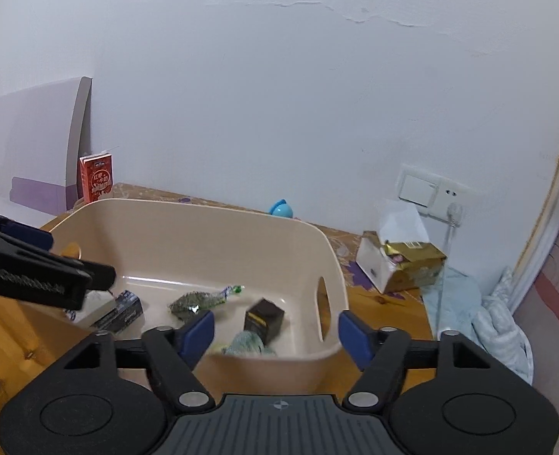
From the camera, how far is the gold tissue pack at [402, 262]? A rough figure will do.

423 millimeters.

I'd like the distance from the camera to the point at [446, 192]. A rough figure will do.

538 millimeters.

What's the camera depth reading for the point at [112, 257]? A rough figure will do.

352 millimeters.

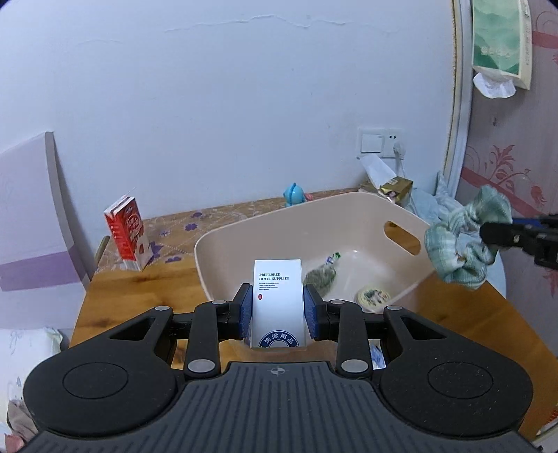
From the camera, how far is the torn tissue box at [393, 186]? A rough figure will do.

577 millimeters.

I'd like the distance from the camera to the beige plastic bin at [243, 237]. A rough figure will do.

363 millimeters.

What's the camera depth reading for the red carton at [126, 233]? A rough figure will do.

403 millimeters.

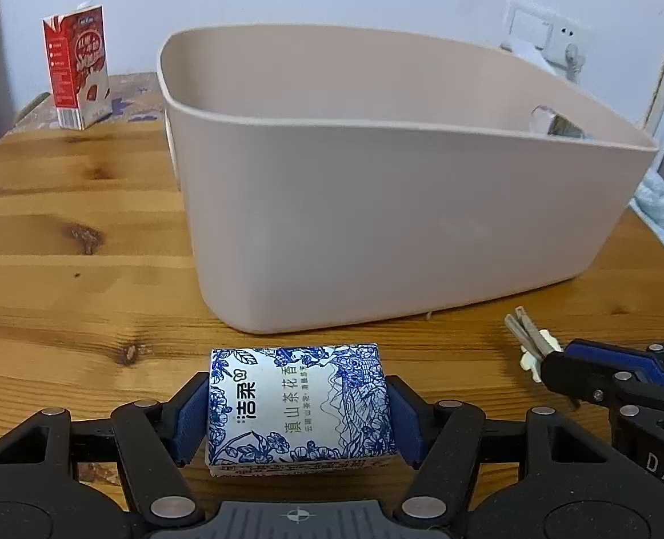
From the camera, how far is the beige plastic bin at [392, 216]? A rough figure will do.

165 millimeters.

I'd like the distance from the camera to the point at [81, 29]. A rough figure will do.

326 millimeters.

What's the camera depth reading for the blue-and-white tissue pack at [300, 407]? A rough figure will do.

133 millimeters.

